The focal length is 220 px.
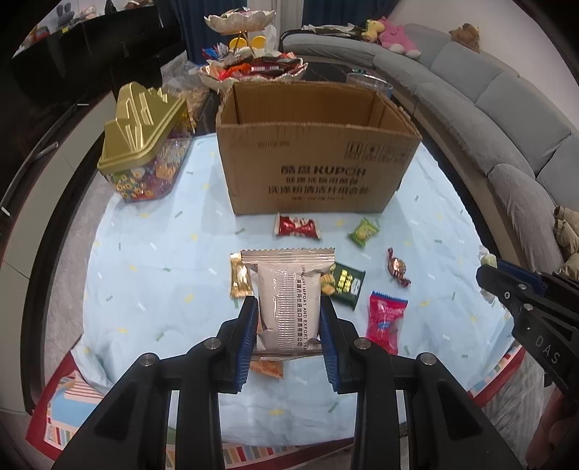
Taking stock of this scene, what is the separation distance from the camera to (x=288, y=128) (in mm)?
195

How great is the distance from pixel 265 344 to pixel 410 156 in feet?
0.841

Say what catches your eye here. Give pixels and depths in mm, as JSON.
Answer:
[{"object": "lidded candy tin", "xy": [145, 152], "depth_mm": 256}, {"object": "tablecloth", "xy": [145, 297], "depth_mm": 254}, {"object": "open cardboard box", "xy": [315, 170], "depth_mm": 247}]

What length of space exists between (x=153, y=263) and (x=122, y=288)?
0.211 ft

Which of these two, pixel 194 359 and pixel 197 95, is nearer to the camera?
pixel 194 359

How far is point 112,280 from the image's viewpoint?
261mm

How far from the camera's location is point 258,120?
31.9 centimetres

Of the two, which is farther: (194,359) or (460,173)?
(460,173)

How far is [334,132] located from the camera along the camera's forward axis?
0.654 ft

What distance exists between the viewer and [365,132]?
198 mm

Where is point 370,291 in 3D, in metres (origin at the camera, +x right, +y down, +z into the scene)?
(0.108, 0.059, 0.269)

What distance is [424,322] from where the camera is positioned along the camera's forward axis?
24.6 centimetres

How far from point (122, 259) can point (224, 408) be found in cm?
26.1

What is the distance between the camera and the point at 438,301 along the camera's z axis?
0.259 meters

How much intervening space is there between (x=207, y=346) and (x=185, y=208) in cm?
30.5

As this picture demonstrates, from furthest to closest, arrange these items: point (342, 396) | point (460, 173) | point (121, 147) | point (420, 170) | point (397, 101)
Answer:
point (397, 101), point (460, 173), point (420, 170), point (121, 147), point (342, 396)

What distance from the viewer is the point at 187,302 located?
25.6cm

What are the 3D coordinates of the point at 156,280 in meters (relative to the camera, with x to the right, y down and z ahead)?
(-0.180, 0.048, 0.267)
